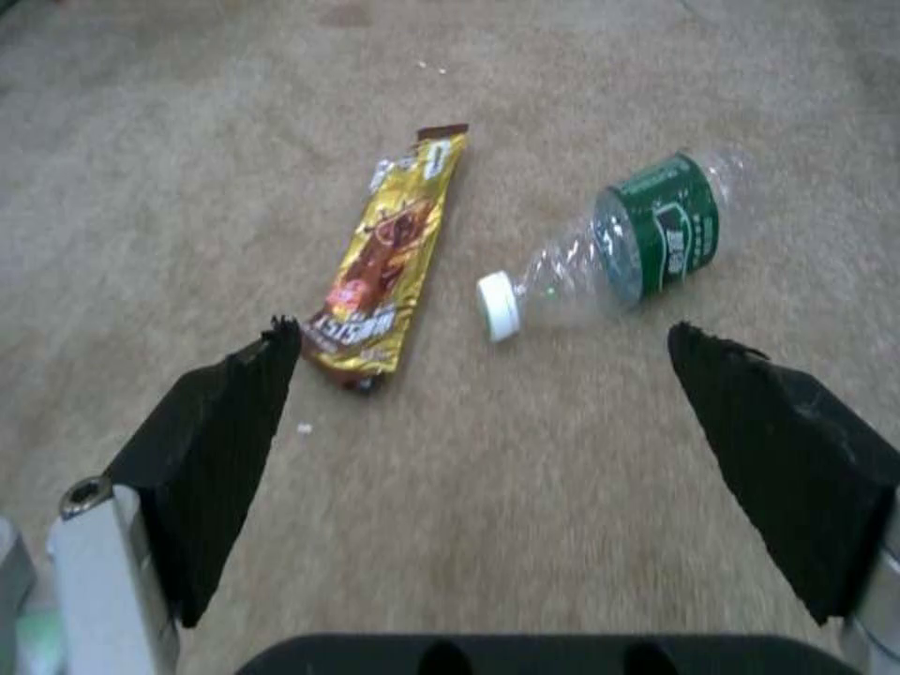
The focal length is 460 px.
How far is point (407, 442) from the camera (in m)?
0.28
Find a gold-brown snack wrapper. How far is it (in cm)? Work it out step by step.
Position in the image: (390, 258)
Edges: (337, 382), (421, 128)
Apparent size = √((421 − 337)² + (382 − 128)²) = 268 px
Real size ≈ 20.6 cm
Depth = focal length × real size / apparent size = 460 × 20.6 / 268 = 35.4 cm
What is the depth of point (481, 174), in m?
0.40
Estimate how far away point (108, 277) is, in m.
0.38
